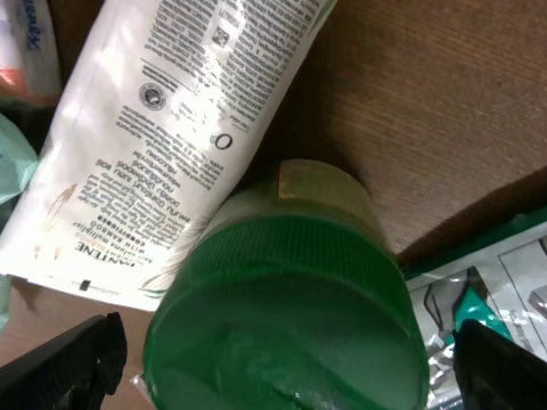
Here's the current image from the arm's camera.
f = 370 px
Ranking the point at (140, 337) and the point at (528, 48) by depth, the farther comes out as the point at (140, 337).
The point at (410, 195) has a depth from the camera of 15.0 centimetres.
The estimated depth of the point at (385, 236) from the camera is 15.7 centimetres.
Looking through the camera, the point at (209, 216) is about 13.1 centimetres away.
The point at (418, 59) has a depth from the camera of 13.2 centimetres.
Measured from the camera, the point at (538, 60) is 12.7 centimetres away.
